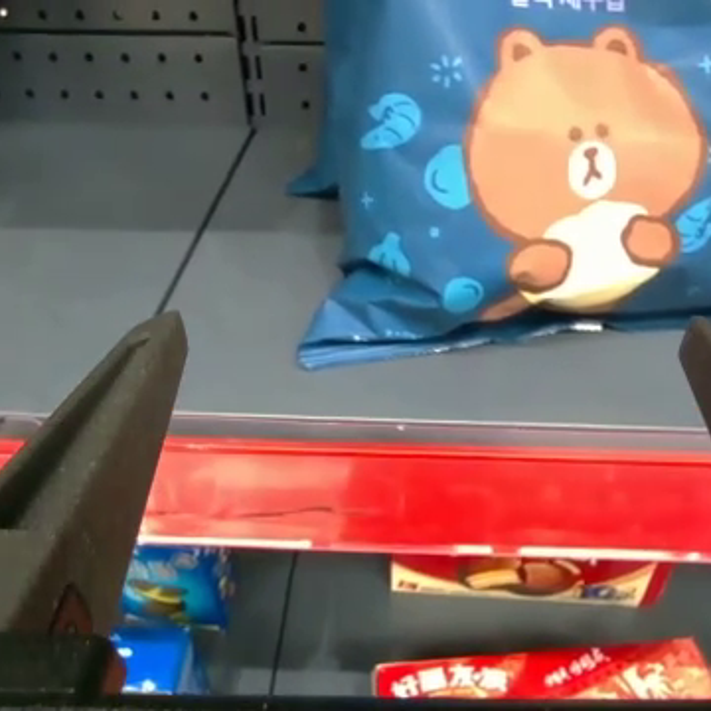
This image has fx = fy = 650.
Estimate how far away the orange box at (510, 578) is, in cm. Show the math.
True size ≈ 23.0 cm
Opposite edges: (391, 574), (663, 584)
Apparent size = √((663 - 391)² + (584 - 574)²) = 272 px
Distance from the camera = focal length × true size / apparent size = 650 × 23.0 / 272 = 55.0 cm
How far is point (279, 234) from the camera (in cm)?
30.5
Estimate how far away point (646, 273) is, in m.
0.220
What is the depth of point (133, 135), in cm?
39.2
